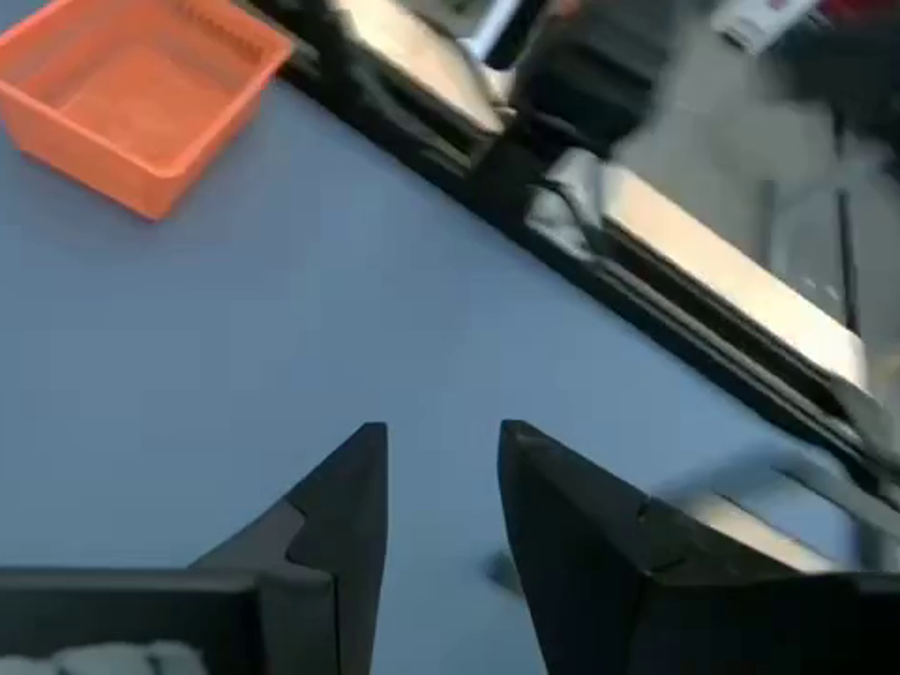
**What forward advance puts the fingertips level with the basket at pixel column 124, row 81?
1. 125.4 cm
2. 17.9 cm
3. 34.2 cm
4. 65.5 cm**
3.

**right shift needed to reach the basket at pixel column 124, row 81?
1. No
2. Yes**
1.

